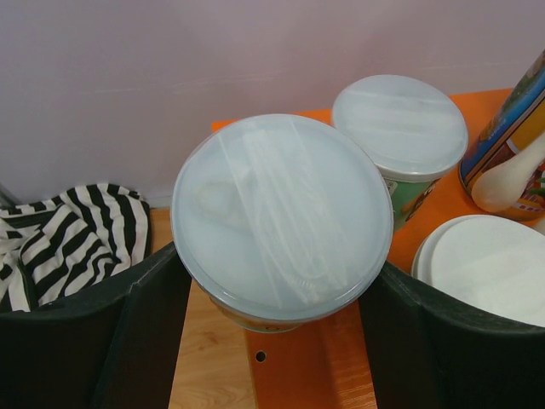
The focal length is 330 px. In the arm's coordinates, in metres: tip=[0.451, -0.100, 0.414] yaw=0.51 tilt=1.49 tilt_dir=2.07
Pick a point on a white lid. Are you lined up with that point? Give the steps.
White lid: at (283, 227)
Where the gripper would land if lowered straight down: (276, 248)
Gap right in the picture ≈ 0.002 m
Gap up in the picture ≈ -0.014 m (measured in the arm's xy plane; from this camera angle, the point appears above the landing spot)
Picture right, in the arm's axes = (cos(yaw), sin(yaw)) = (cos(0.51), sin(0.51)) = (0.873, 0.488)
Picture up, in the arm's axes = (-sin(yaw), cos(yaw)) = (-0.488, 0.873)
Move = gap right × picture right + gap up × picture up = 0.002 × (0.873, 0.488) + (-0.014) × (-0.488, 0.873) = (0.009, -0.011) m
New position = tip + move = (0.451, -0.100) + (0.009, -0.011) = (0.460, -0.111) m
Length of the move = √(0.009² + (-0.011)²) = 0.014 m
Lined up (within 0.02 m)? 0.014 < 0.02, so yes
